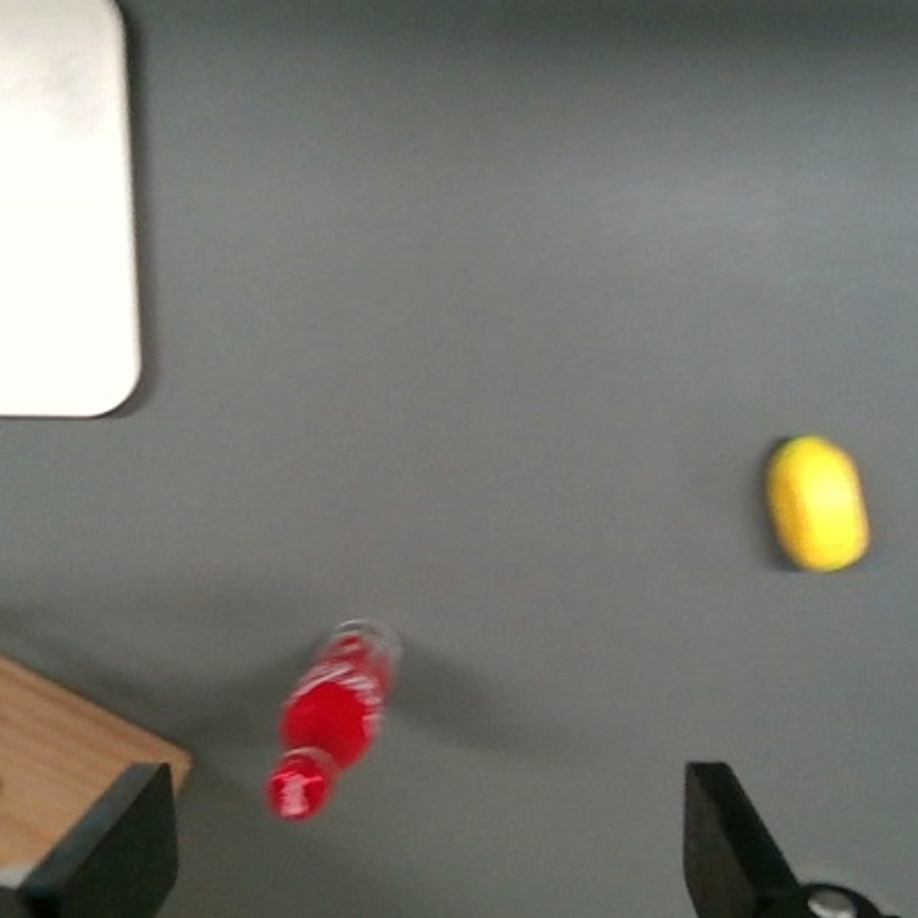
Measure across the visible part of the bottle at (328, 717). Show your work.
Actual size: about 5.2 cm
Edges: (291, 694), (370, 744)
Size in the image = sqrt((370 - 291)^2 + (744 - 694)^2) = 93 px
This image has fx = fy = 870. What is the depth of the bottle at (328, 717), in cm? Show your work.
Distance = focal length * actual size / size in the image = 870 * 5.2 / 93 = 48.6 cm
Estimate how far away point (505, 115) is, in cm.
53.4
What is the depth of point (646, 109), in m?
0.532
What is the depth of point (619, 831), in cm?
61.1
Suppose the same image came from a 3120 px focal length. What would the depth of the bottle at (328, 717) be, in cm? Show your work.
Distance = focal length * actual size / size in the image = 3120 * 5.2 / 93 = 174.5 cm
